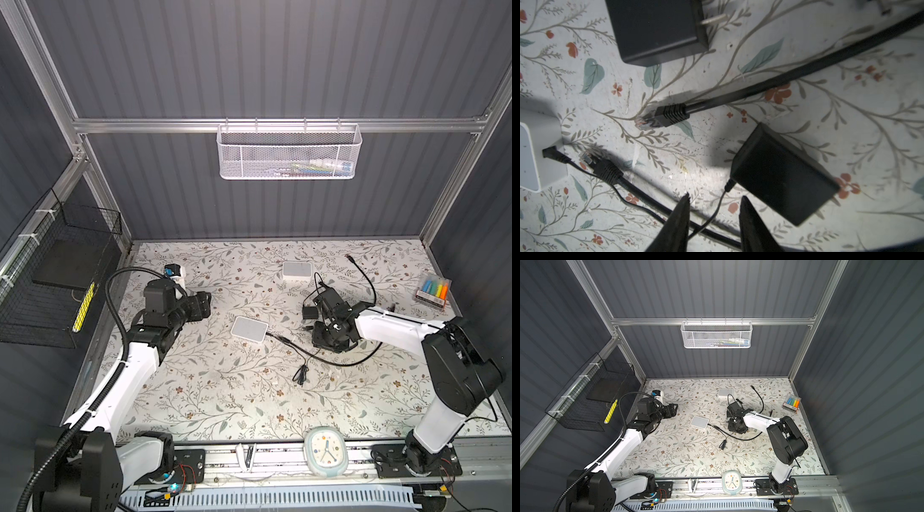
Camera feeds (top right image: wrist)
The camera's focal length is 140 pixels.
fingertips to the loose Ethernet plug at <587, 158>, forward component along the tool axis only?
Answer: About 41 millimetres, forward only.
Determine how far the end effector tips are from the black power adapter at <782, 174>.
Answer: 48 millimetres away.
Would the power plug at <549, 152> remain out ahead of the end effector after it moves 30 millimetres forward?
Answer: yes
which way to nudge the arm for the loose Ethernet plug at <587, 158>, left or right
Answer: Left, that's it.
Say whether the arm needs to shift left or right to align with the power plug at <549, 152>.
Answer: Pretty sure it's left.
